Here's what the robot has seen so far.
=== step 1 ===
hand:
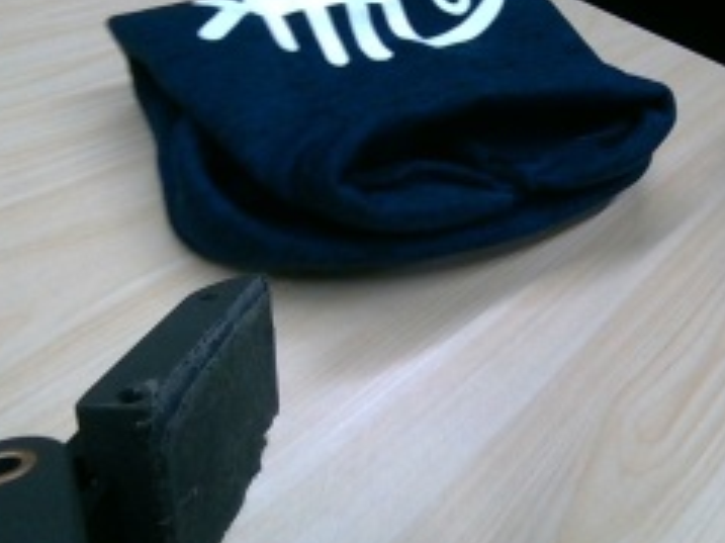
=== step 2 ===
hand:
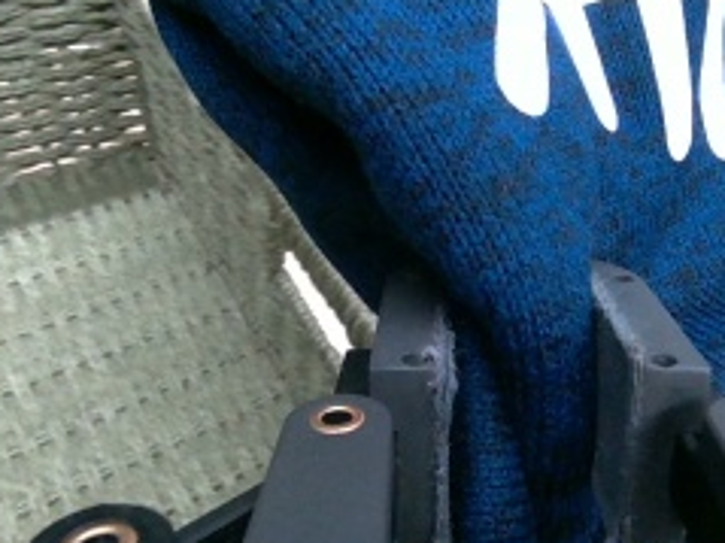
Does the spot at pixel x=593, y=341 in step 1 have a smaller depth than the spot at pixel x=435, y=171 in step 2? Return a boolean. False
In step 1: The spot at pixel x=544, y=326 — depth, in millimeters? Approx. 229 mm.
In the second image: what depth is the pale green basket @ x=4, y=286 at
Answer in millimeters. Approx. 317 mm.
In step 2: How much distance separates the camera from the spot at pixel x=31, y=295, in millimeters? Approx. 316 mm.
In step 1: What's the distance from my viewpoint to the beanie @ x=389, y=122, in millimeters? Approx. 211 mm.
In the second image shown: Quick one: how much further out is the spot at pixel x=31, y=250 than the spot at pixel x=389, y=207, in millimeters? Approx. 244 mm.
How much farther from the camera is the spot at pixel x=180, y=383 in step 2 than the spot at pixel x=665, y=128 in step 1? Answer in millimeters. 48 mm.
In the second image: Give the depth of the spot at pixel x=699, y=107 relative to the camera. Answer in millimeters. Approx. 116 mm.
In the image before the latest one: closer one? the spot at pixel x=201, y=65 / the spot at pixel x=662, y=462 The spot at pixel x=662, y=462.
